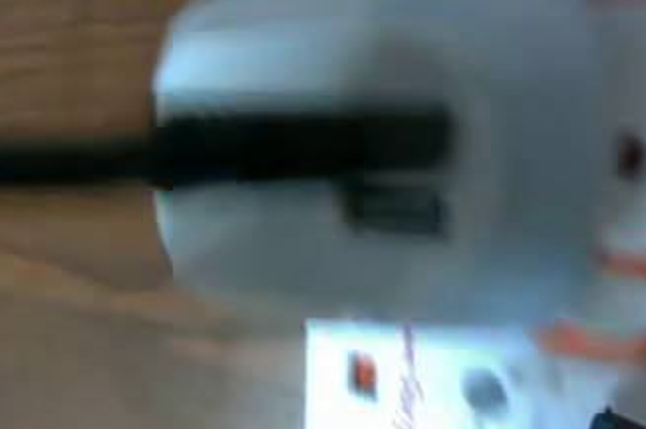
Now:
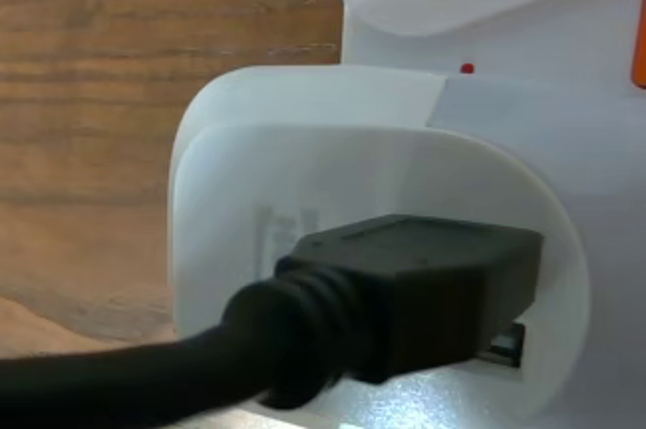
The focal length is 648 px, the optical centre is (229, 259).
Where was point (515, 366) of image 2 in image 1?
[440, 236]
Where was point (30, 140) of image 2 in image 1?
[51, 106]
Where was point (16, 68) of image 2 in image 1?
[36, 40]
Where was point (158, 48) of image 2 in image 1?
[161, 9]
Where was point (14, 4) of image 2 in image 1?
out of view
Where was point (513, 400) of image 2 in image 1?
[444, 260]
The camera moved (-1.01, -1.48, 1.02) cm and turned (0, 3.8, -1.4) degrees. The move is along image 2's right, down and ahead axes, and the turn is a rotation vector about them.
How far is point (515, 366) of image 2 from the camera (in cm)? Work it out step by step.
Match in image 1: (440, 236)
Lens distortion: small
Corrected for the turn = (440, 236) rotated by (0, -3.8, 1.4) degrees = (394, 241)
Parallax in y = 241 - 366 = -125 px
Pixels from centre = 241 - 259 = -18 px
Depth = (focal length * move down - pixels from centre * move ahead) / parallax = (648 * (-1.48) - (-18) * 1.02) / (-125) = (-959.04 - (-18.36)) / (-125) = -940.68 / (-125) = 7.5 cm
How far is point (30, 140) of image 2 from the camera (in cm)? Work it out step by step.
Match in image 1: (51, 106)
Lens distortion: small
Corrected for the turn = (51, 106) rotated by (0, -3.8, 1.4) degrees = (8, 98)
Parallax in y = 98 - 140 = -42 px
Pixels from centre = 98 - 259 = -161 px
Depth = (focal length * move down - pixels from centre * move ahead) / parallax = (648 * (-1.48) - (-161) * 1.02) / (-42) = (-959.04 - (-164.22)) / (-42) = -794.82 / (-42) = 18.9 cm
